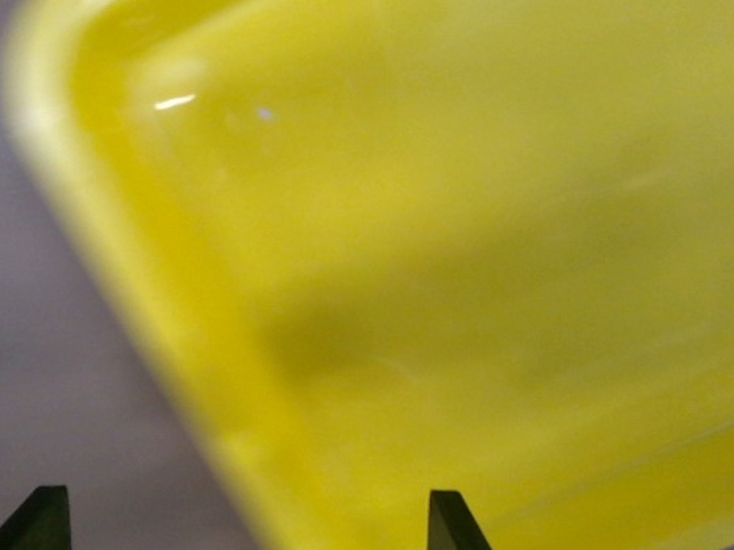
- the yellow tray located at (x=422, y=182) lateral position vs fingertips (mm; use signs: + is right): +55
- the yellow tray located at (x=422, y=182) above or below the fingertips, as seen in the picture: above
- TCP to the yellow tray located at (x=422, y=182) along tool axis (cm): 5.5
